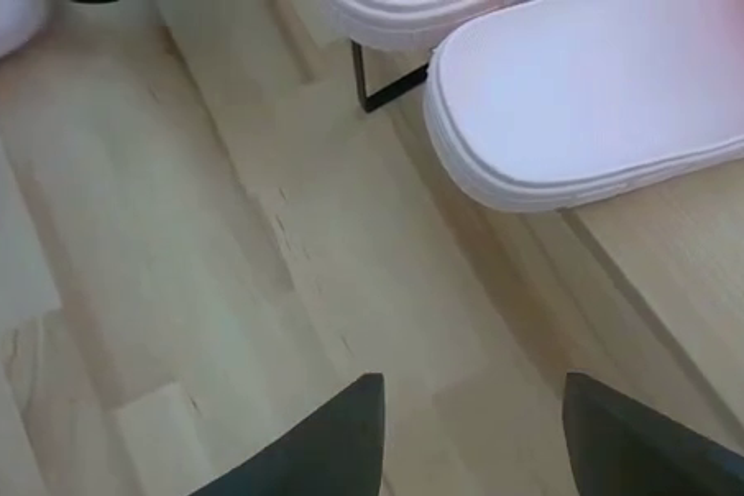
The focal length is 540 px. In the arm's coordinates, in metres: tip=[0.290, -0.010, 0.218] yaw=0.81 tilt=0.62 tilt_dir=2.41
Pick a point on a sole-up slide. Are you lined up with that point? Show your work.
Sole-up slide: pixel (601, 96)
Going straight down, the gripper lands at: (460, 425)
Gap right in the image ≈ 0.049 m
Gap up in the image ≈ 0.110 m
Image right, in the arm's axes = (cos(yaw), sin(yaw)) = (cos(0.81), sin(0.81)) = (0.689, 0.724)
Image up, in the arm's axes = (-sin(yaw), cos(yaw)) = (-0.724, 0.689)
Move = gap right × image right + gap up × image up = 0.049 × (0.689, 0.724) + 0.110 × (-0.724, 0.689) = (-0.046, 0.111) m
Target = tip + move = (0.290, -0.010) + (-0.046, 0.111) = (0.244, 0.101) m
Length of the move = √((-0.046)² + 0.111²) = 0.120 m
Lined up (within 0.02 m)? 0.120 ≥ 0.02, so no
